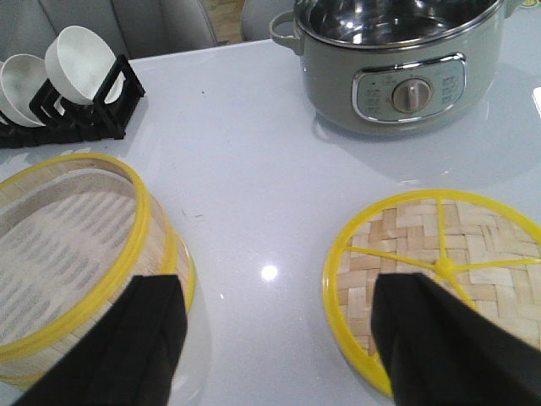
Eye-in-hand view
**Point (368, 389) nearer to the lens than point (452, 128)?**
yes

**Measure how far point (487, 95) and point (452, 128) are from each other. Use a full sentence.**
Measured in 3D, the distance from point (487, 95) to point (452, 128) is 3.0 inches.

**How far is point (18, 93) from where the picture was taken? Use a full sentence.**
Along the camera's viewing axis, point (18, 93) is 26.1 inches out.

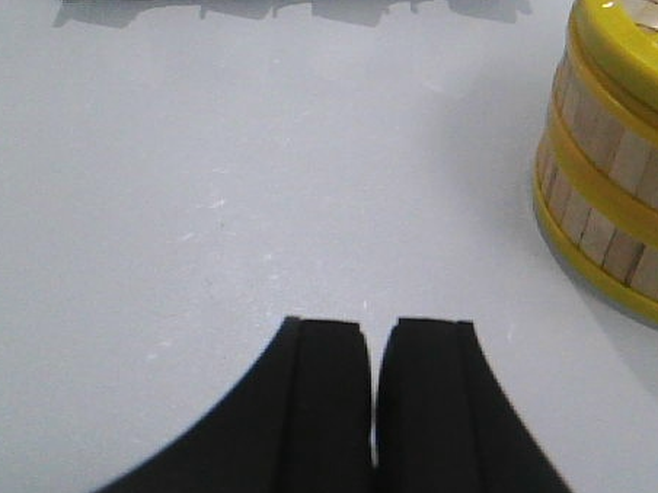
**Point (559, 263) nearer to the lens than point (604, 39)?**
no

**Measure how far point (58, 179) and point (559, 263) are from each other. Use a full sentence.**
Measured in 3D, the distance from point (58, 179) to point (559, 263) is 13.0 inches.

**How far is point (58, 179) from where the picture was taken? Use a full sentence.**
Along the camera's viewing axis, point (58, 179) is 19.3 inches out.

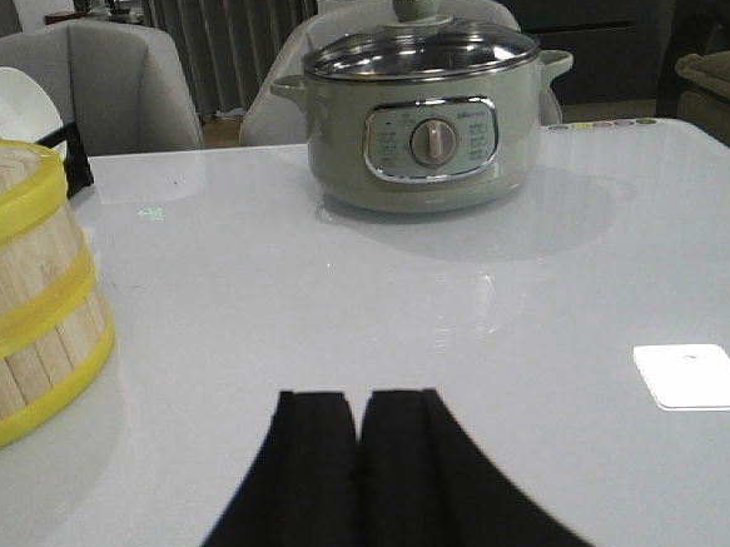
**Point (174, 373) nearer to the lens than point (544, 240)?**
yes

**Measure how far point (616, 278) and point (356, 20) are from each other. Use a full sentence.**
Measured in 3D, the distance from point (616, 278) to point (356, 20) is 27.0 inches.

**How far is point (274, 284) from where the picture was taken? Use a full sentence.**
Along the camera's viewing axis, point (274, 284) is 20.5 inches out.

